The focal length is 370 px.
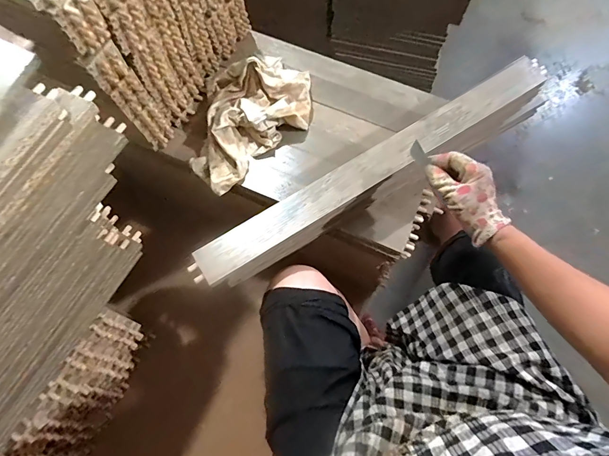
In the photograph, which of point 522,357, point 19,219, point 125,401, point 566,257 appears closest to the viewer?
point 19,219

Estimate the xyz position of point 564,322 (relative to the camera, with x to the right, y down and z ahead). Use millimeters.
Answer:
(294, 107, 422)

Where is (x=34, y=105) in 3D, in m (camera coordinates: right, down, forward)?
(-0.298, -0.135, 0.412)

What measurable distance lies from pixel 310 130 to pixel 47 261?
462 millimetres

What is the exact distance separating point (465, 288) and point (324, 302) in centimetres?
21.9

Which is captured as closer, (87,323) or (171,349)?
(87,323)

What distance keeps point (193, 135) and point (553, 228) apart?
3.216 feet

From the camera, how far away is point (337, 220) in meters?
0.597

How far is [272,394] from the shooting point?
515mm

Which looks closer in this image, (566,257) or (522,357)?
(522,357)

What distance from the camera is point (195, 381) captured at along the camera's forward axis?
79.9cm

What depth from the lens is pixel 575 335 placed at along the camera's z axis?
1.356 ft

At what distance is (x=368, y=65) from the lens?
95.2 centimetres

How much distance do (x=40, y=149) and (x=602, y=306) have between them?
2.083 ft

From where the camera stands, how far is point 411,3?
2.659 feet

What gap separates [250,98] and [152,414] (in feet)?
2.172

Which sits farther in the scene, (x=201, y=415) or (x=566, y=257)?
(x=566, y=257)

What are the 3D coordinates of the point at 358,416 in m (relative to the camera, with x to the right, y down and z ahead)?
(0.068, 0.237, 0.469)

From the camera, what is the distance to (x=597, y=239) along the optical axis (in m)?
1.001

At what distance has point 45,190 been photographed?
448mm

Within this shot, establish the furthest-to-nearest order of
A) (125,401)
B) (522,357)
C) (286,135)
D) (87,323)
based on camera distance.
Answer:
(125,401) > (286,135) > (87,323) > (522,357)

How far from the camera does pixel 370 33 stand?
0.889 meters

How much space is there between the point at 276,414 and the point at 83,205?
0.382 metres
